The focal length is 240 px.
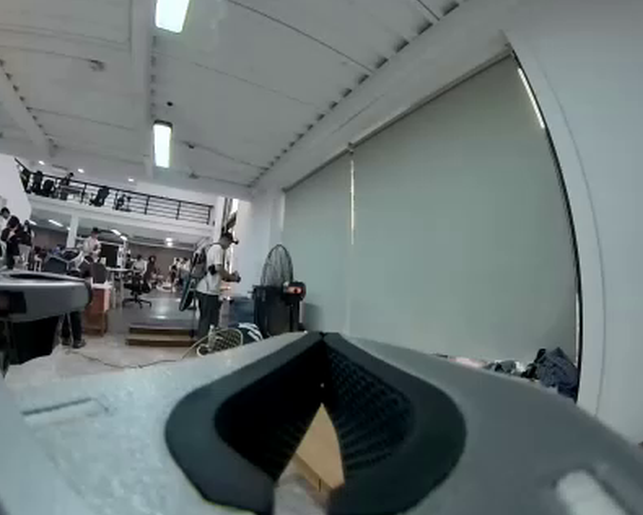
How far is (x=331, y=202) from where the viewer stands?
273.7 cm

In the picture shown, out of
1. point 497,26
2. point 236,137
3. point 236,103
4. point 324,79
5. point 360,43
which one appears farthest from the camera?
point 236,137

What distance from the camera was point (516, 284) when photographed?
3.912 ft

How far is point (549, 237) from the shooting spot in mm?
1037

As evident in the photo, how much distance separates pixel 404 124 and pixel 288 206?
2.181 metres

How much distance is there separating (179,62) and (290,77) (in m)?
0.988

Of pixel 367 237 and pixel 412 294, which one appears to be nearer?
pixel 412 294

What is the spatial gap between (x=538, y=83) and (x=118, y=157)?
5.076 meters

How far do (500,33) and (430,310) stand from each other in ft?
6.351

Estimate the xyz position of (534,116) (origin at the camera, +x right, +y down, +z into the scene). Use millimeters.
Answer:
(1269, -776, 1017)

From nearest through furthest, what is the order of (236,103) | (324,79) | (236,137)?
(324,79) → (236,103) → (236,137)

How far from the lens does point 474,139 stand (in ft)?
4.472

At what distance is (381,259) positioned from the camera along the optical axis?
206.9 cm

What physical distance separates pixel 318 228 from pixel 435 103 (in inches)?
72.51

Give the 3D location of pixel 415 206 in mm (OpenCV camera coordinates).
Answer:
(726, -379, 1787)

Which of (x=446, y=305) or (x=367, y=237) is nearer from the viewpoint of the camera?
(x=446, y=305)

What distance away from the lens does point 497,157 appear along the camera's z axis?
4.098ft

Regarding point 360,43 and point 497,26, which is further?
point 360,43

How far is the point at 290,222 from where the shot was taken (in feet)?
11.692

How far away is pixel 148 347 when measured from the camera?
299.1 cm

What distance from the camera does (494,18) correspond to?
892 millimetres

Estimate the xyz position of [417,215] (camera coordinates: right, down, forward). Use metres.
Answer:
(0.731, -0.301, 1.780)

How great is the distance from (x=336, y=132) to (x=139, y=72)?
6.149 feet
